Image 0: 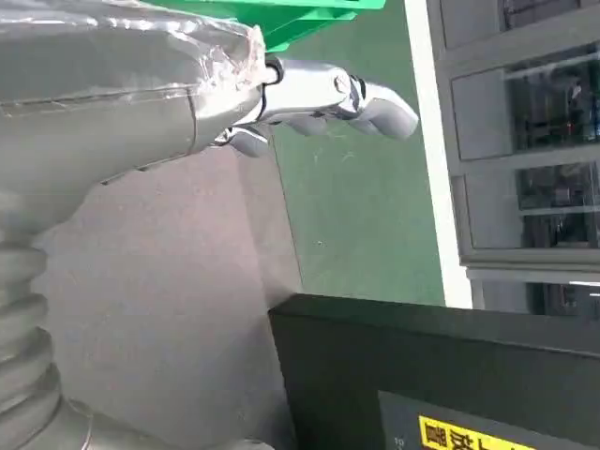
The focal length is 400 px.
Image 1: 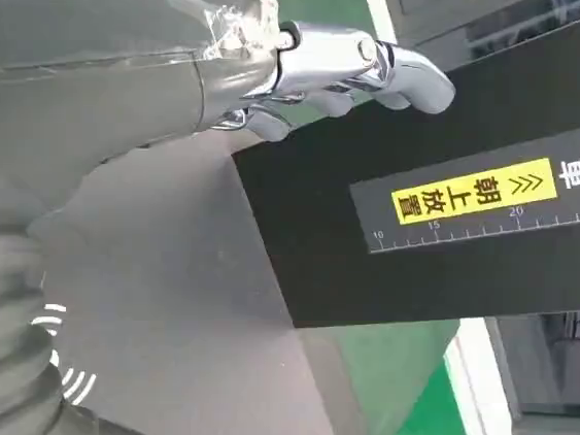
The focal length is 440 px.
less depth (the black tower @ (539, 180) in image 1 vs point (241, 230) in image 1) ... black tower @ (539, 180) in image 1
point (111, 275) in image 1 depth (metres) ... 0.26
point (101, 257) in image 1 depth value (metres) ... 0.26
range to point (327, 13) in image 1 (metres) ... 0.56
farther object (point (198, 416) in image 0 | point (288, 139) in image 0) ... point (288, 139) in image 0
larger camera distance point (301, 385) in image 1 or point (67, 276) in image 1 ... point (301, 385) in image 1
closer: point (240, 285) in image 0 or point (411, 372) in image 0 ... point (411, 372) in image 0
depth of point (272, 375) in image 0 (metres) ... 0.32
